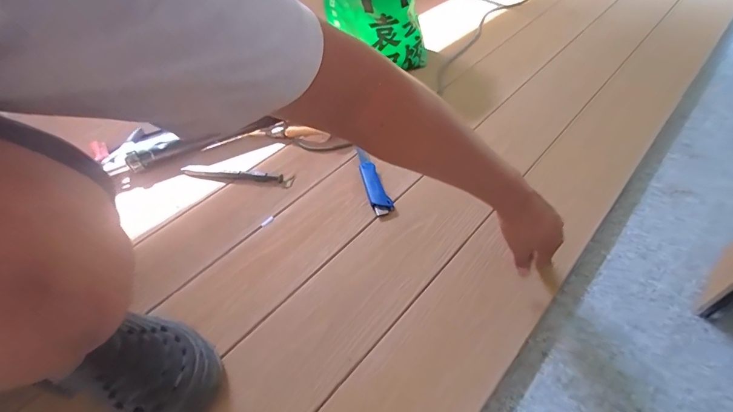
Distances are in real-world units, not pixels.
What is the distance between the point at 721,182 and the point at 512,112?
2.191ft

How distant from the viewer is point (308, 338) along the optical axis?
52.7 cm

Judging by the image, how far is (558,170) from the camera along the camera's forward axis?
4.172 feet

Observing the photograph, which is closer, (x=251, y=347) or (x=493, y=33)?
(x=251, y=347)

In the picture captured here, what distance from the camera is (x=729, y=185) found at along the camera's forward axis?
2.145 feet

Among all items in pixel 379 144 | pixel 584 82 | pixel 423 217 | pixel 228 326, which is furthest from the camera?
pixel 584 82

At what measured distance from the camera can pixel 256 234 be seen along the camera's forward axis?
0.656 m

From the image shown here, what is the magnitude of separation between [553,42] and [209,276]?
107.3cm

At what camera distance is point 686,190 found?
2.147ft

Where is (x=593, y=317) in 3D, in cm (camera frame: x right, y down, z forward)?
(32.2, 15.8, 52.8)

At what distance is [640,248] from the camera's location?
0.584 meters

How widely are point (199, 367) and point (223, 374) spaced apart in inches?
1.28

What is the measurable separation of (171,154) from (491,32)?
3.232ft

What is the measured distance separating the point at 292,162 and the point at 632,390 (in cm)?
66.3

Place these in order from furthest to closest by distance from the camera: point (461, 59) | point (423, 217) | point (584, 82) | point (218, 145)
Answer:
point (461, 59)
point (584, 82)
point (218, 145)
point (423, 217)

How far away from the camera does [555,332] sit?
52.0cm

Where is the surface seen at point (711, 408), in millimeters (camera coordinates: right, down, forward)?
(407, 238, 440)

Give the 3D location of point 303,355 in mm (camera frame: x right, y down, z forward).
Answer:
(-86, 205, 512)

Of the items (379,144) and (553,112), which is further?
(553,112)

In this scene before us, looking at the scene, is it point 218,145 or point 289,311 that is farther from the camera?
point 218,145

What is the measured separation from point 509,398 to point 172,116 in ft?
1.577

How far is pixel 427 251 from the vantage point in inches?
23.90

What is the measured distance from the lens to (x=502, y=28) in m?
1.171
